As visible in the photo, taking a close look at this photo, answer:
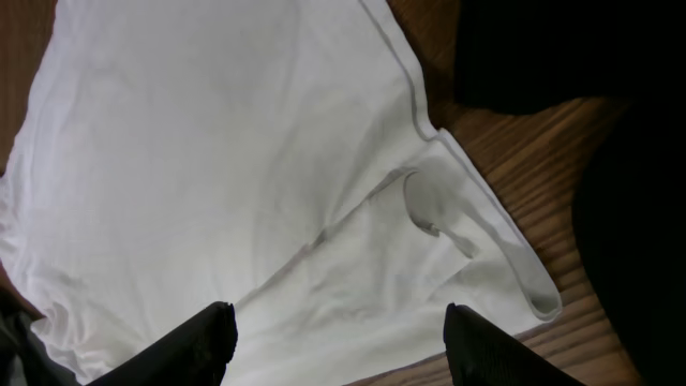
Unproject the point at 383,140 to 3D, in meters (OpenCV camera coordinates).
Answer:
(0.022, -0.026, 0.178)

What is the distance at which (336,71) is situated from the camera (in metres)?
0.175

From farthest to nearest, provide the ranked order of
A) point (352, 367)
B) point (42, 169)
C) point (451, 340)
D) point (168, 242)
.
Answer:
point (42, 169), point (168, 242), point (352, 367), point (451, 340)

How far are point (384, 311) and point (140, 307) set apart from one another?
0.932 feet

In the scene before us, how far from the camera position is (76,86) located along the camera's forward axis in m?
0.274

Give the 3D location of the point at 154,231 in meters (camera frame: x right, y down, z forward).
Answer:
(-0.161, 0.034, 0.301)

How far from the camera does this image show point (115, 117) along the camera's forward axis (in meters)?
0.267

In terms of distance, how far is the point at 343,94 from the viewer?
178 millimetres

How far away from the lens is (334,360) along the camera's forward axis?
0.259 meters

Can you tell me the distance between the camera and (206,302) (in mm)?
307

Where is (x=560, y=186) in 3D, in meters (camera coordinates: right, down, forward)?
(0.096, -0.003, 0.150)

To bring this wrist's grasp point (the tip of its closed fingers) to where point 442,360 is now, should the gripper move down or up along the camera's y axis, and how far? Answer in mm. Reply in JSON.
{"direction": "down", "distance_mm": 70}

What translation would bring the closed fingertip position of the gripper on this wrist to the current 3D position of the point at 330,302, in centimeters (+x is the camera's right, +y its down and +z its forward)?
(-0.6, 4.1, 14.4)

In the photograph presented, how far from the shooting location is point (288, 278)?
247 mm

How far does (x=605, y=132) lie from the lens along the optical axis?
136 millimetres

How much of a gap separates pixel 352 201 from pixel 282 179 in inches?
1.87

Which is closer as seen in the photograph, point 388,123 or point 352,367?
point 388,123

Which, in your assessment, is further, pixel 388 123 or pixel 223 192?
pixel 223 192

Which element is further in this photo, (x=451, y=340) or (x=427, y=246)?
(x=427, y=246)

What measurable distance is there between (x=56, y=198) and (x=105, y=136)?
14.2 centimetres

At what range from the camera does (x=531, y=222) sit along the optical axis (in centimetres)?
16.1

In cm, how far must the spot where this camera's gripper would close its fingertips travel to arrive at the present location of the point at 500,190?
10.7

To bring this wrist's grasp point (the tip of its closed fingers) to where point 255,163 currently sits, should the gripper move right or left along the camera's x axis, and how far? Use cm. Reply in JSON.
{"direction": "left", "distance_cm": 5.3}

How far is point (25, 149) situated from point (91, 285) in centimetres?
16.4

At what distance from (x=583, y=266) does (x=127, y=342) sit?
0.466m

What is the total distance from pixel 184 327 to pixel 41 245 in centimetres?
48.5

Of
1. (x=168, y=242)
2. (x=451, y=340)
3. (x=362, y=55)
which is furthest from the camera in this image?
(x=168, y=242)
